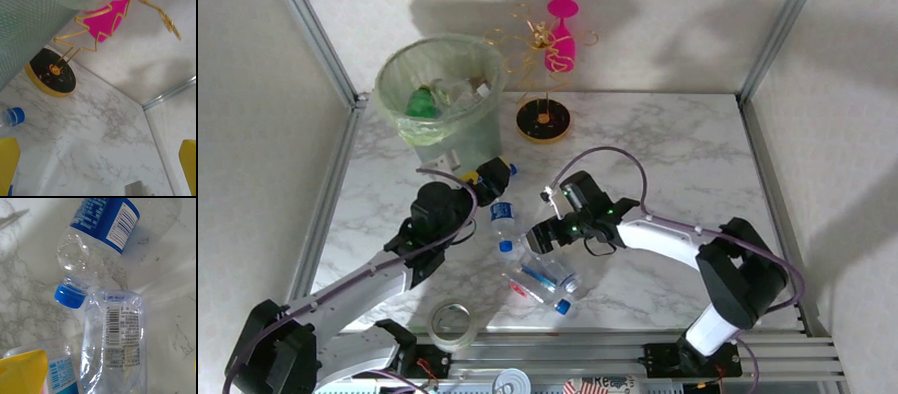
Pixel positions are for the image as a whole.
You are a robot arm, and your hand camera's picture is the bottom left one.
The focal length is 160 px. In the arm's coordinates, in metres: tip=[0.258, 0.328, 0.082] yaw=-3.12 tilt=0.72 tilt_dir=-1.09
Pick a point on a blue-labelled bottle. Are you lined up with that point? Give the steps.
Blue-labelled bottle: pixel (100, 230)
Spot straight below the gripper: (132, 354)
Offset right in the image ≈ -0.025 m
Offset up in the image ≈ 0.098 m
Image right, in the arm's axes = (cos(yaw), sin(yaw)) = (cos(-3.12), sin(-3.12)) = (-1.000, -0.022)
Image up, in the arm's axes = (-sin(yaw), cos(yaw)) = (0.022, -1.000)
Move = offset right * image right + offset up * image up = -0.025 * (-1.000, -0.022) + 0.098 * (0.022, -1.000) = (0.027, -0.097) m
New position = tip + move = (0.258, 0.328) + (0.027, -0.097) = (0.285, 0.231) m
Distance to move = sqrt(0.027^2 + (-0.097)^2) = 0.101 m
Lined up (within 0.02 m)? 0.101 >= 0.02, so no
